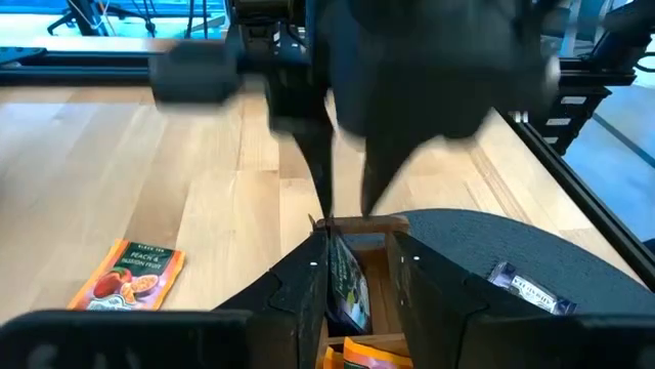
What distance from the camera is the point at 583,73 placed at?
1.813 feet

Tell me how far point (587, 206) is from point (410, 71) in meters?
0.380

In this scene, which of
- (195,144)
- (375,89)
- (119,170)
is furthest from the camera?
(195,144)

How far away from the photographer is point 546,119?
59.0cm

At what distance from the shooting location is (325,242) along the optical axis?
95mm

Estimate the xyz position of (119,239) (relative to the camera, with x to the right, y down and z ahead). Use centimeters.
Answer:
(-19.1, 4.7, 29.7)

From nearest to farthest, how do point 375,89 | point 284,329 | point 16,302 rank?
point 284,329 → point 375,89 → point 16,302

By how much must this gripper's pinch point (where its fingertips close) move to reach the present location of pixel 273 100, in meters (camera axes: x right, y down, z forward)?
(-0.036, -0.059, 0.042)

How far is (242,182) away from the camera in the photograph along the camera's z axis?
35.5 centimetres

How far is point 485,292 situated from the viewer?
0.213 ft

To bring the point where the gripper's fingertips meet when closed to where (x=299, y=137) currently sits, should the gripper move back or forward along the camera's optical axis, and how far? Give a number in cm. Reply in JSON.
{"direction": "forward", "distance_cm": 4.9}

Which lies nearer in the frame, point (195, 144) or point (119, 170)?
point (119, 170)

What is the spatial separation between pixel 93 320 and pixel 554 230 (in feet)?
1.306

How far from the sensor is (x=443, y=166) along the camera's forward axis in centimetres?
39.6

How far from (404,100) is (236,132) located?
349mm

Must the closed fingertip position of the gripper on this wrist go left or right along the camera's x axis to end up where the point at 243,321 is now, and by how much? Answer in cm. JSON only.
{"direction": "left", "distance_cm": 1.9}

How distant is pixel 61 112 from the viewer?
0.421m

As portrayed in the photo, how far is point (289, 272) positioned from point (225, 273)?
228 mm

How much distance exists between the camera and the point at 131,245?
29.0cm

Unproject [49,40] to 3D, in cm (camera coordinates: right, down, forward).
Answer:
(-44.9, -23.5, 52.5)

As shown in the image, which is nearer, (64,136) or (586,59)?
(64,136)

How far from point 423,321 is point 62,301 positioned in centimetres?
29.4

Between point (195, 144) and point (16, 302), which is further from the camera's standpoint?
point (195, 144)

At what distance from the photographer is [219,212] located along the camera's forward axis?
1.066 feet

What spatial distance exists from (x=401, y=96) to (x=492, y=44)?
0.028m

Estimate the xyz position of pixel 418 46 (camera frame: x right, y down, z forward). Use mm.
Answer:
(24, -38, 89)

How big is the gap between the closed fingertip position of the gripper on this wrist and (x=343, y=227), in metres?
0.135
